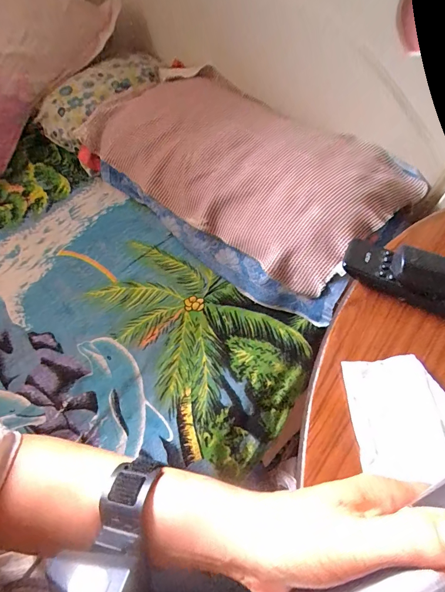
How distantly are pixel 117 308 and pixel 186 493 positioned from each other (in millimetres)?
507

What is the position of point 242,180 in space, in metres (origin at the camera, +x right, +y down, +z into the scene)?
(0.038, -0.226, 0.659)

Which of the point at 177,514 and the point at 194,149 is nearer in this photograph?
the point at 177,514

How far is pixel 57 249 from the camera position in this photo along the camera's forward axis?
71.2cm

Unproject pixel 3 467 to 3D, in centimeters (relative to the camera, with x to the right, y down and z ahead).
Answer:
(-16.6, 13.0, 25.6)

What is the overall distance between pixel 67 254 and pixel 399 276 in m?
0.633

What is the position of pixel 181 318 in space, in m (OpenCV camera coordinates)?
(-0.080, 0.044, 0.659)

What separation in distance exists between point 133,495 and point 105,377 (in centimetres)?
40.8

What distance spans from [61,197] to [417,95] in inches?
41.33

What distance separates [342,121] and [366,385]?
1.678m

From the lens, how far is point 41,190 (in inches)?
30.39

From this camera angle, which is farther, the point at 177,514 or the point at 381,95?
the point at 381,95

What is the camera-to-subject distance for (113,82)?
2.429ft

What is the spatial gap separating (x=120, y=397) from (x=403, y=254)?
48.5 cm

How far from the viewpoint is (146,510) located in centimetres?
21.8

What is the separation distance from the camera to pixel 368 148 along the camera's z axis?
678 millimetres

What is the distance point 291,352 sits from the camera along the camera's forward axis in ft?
2.014

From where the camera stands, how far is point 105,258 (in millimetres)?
730

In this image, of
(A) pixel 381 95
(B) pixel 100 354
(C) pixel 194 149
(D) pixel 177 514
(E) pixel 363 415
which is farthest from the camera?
(A) pixel 381 95

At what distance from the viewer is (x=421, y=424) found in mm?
291

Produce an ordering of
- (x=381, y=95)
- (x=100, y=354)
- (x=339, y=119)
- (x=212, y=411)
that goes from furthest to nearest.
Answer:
(x=339, y=119), (x=381, y=95), (x=100, y=354), (x=212, y=411)

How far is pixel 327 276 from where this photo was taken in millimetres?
562
